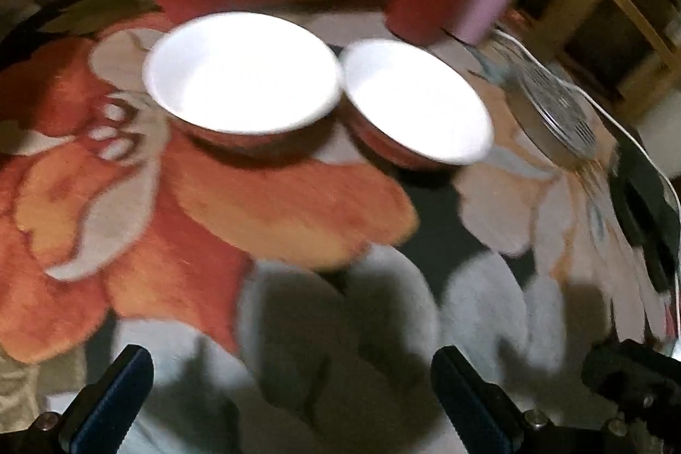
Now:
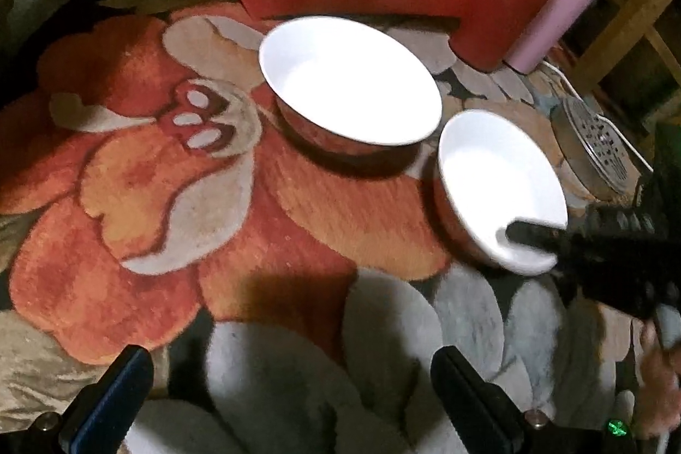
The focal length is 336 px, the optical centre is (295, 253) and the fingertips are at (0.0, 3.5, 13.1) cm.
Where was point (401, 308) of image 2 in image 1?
[304, 299]
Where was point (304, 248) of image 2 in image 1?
[201, 244]
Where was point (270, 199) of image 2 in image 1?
[171, 200]
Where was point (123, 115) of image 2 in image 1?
[50, 136]
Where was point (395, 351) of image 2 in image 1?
[297, 344]
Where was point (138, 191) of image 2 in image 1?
[59, 205]
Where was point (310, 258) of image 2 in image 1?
[207, 253]
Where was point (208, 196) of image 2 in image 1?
[115, 203]
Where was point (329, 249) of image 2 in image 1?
[225, 244]
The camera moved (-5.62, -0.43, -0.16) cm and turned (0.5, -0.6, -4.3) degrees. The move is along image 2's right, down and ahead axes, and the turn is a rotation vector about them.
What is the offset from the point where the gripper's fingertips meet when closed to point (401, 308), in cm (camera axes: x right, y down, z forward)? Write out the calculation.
Same point in image 1: (304, 299)
Lens distortion: small
With the camera's turn undone = (304, 299) rotated by (-0.5, 0.6, 4.3) degrees = (304, 303)
Shift in x = 304 - 401 = -97 px
Pixels from centre = 304 - 295 = 9 px
Depth = (focal length * move right - pixels from centre * move ahead) / shift = (336 * (-5.62) - 9 * (-0.16)) / (-97) = (-1888.32 - (-1.44)) / (-97) = -1886.88 / (-97) = 19.5 cm
Right of the camera ≈ 6.4 cm
Down from the camera ≈ 3.3 cm
From the fingertips = (right, down, depth) - fingertips = (6.4, 3.3, 19.5) - (0.0, 3.5, 13.1) = (6.4, -0.2, 6.4) cm
Is that point where the fingertips would close? no
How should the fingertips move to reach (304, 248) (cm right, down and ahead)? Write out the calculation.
Same point in image 1: (201, 244)
Lens distortion: small
With the camera's turn undone = (201, 244) rotated by (-0.5, 0.6, 4.3) degrees = (206, 240)
Shift in x = 206 - 304 = -98 px
Pixels from centre = 206 - 295 = -89 px
Depth = (focal length * move right - pixels from centre * move ahead) / shift = (336 * (-5.62) - (-89) * (-0.16)) / (-98) = (-1888.32 - 14.24) / (-98) = -1902.56 / (-98) = 19.4 cm
Right of the camera = (x - centre x) * depth / focal length = (304 - 295) * 19.4 / 336 = 0.5 cm
Down from the camera = (y - centre y) * depth / focal length = (248 - 253) * 19.4 / 336 = -0.3 cm
From the fingertips = (right, down, depth) - fingertips = (0.5, -0.3, 19.4) - (0.0, 3.5, 13.1) = (0.5, -3.8, 6.3) cm
Is that point where the fingertips would close? no
